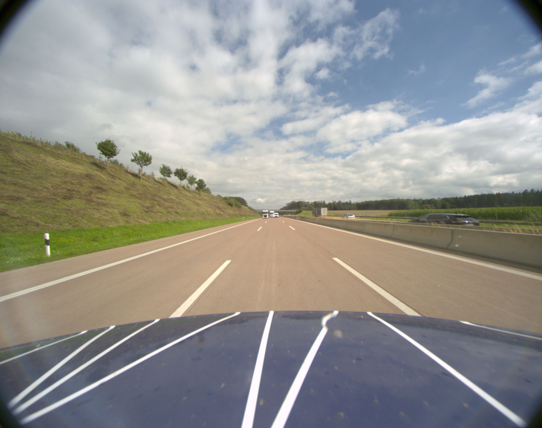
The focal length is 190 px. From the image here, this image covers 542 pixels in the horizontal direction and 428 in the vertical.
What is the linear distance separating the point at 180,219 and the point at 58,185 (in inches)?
519

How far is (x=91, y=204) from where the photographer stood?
17144 mm

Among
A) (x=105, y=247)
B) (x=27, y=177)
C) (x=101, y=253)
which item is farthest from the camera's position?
(x=27, y=177)

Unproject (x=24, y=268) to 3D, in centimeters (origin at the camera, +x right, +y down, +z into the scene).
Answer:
(-839, 177, 644)

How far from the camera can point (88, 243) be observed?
11911 mm

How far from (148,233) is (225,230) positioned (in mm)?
6994

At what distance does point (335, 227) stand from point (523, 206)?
1548 inches

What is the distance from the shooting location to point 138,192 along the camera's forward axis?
27.9 meters

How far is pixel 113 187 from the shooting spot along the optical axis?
79.5 ft

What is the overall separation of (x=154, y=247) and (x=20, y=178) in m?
13.9

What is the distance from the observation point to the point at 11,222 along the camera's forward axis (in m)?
10.5

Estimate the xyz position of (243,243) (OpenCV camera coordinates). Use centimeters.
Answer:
(-166, 159, 1122)

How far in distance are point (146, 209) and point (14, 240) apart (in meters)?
14.5

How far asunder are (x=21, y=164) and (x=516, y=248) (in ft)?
100.0

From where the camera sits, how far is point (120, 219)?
17.8 metres

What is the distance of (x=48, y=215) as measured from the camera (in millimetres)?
12647

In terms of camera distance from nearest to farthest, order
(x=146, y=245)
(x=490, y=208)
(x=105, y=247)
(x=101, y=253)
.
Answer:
1. (x=101, y=253)
2. (x=105, y=247)
3. (x=146, y=245)
4. (x=490, y=208)

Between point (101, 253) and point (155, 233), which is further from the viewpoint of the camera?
point (155, 233)

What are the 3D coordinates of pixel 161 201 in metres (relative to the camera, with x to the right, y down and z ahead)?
(-17.65, -2.25, 30.50)

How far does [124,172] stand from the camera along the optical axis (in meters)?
33.5

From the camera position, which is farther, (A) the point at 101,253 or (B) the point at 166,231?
(B) the point at 166,231

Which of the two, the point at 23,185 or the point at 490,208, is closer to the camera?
the point at 23,185

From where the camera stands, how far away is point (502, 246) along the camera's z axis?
18.3ft
